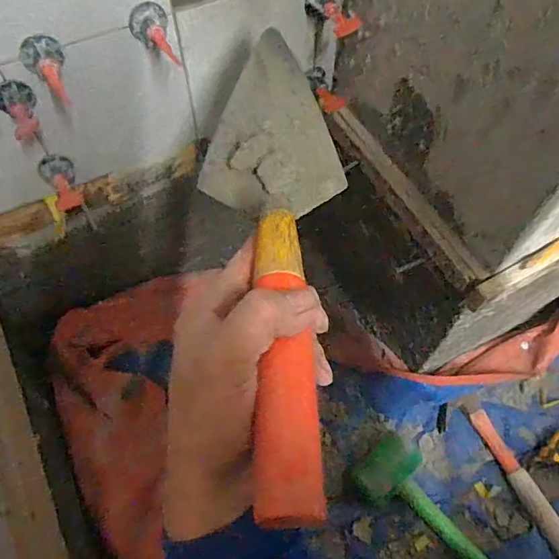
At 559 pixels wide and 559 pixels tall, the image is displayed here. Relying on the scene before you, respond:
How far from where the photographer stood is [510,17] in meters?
0.334

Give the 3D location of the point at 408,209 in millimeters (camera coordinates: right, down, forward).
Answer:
(137, -75, 510)

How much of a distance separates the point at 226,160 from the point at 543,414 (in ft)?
2.266

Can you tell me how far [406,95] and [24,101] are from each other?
1.143 feet

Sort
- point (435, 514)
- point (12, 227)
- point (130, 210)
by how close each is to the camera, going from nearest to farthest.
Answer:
point (12, 227) < point (130, 210) < point (435, 514)

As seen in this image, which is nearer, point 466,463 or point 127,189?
point 127,189

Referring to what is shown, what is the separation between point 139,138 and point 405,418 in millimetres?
566

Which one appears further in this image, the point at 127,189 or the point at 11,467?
the point at 127,189

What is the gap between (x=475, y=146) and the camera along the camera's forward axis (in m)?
0.421

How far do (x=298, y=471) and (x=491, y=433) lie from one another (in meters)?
0.647

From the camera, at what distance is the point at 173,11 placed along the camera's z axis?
0.415 m

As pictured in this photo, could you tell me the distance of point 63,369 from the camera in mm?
632

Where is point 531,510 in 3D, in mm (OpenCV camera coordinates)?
(367, 337, 701)

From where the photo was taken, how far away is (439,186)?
0.485 metres

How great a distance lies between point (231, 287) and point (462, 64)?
28.2 centimetres

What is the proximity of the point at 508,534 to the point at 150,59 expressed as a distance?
0.764m

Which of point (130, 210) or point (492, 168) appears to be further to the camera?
point (130, 210)

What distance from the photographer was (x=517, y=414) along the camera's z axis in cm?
77.0

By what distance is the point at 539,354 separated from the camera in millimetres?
760

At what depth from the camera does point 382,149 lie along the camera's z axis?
54.2 cm

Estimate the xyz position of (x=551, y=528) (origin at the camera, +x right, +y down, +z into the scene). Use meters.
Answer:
(0.388, 0.355, 0.685)

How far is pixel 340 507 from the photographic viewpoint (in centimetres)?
70.6

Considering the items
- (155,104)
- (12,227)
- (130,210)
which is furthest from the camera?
(130,210)
